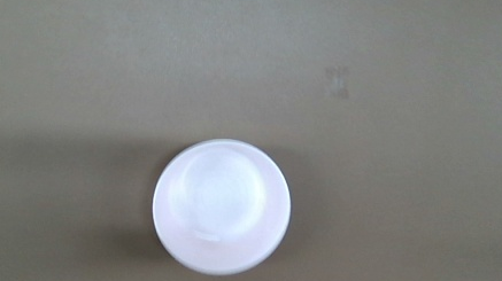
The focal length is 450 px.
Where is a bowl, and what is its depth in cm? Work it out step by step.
Pixel: (222, 205)
Edges: (152, 207), (291, 207)
Span in the image = 291 − 152 = 139 px
Actual span ≈ 12.8 cm
Distance = focal length × actual span ÷ span in the image = 450 × 12.8 ÷ 139 = 41.4 cm
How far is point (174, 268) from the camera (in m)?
0.443
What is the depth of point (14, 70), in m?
0.388
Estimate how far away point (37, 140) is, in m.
0.404
